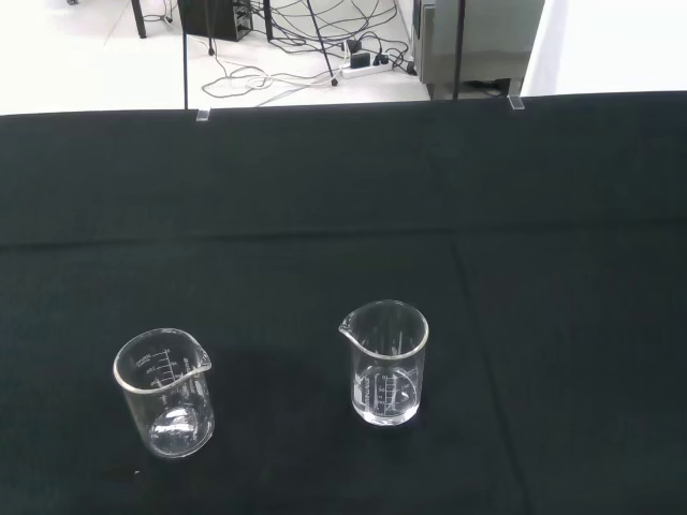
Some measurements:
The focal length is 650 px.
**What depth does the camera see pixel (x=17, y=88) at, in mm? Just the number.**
2643

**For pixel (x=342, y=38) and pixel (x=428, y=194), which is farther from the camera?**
pixel (x=342, y=38)

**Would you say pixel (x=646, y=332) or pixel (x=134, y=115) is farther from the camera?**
pixel (x=134, y=115)

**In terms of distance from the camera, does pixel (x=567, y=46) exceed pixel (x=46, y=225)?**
Yes.

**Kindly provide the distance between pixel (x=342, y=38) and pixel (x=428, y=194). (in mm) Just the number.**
2343

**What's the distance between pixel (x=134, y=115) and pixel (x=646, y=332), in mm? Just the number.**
799

